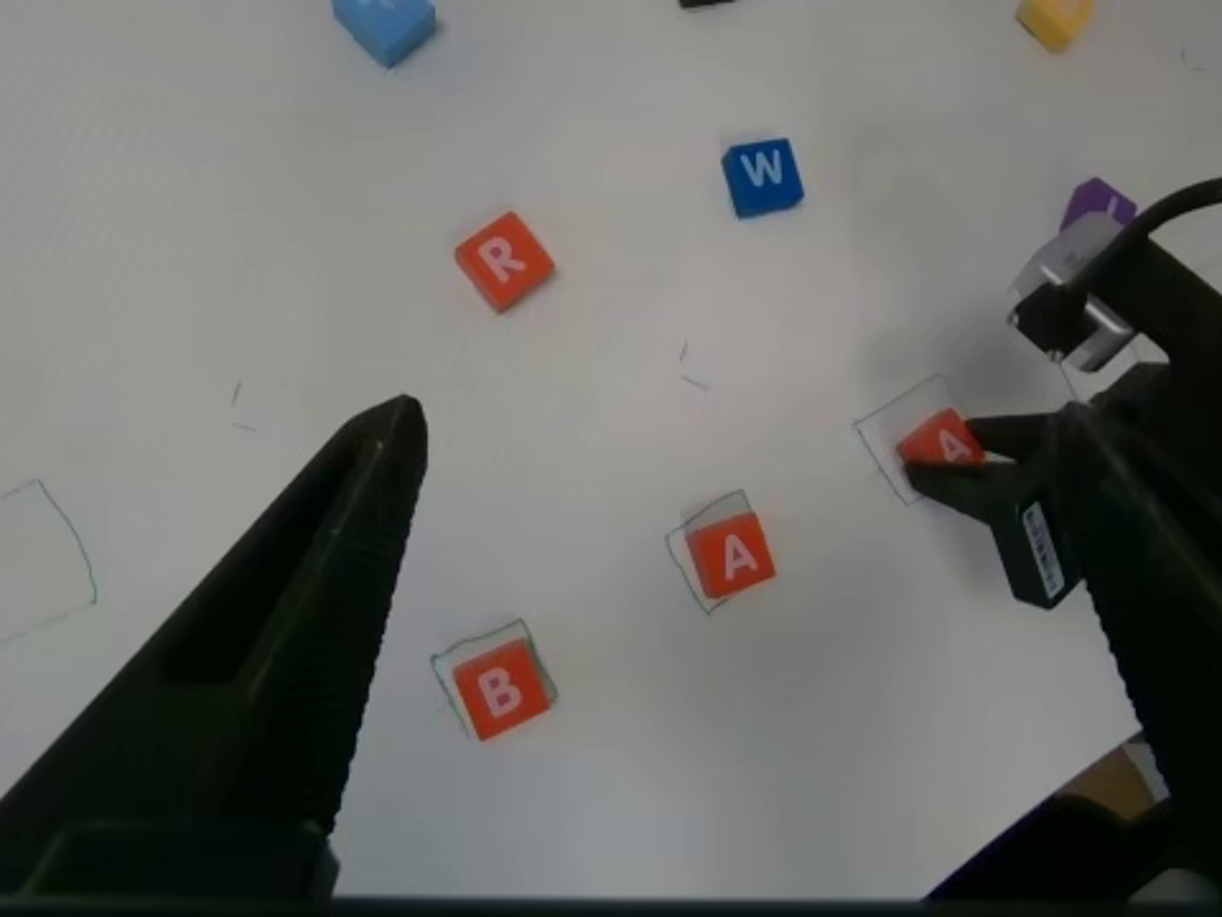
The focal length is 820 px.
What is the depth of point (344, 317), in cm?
33.4
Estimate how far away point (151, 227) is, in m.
0.319
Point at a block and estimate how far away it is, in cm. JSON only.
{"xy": [502, 255], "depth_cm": 33.8}
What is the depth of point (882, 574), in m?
0.387
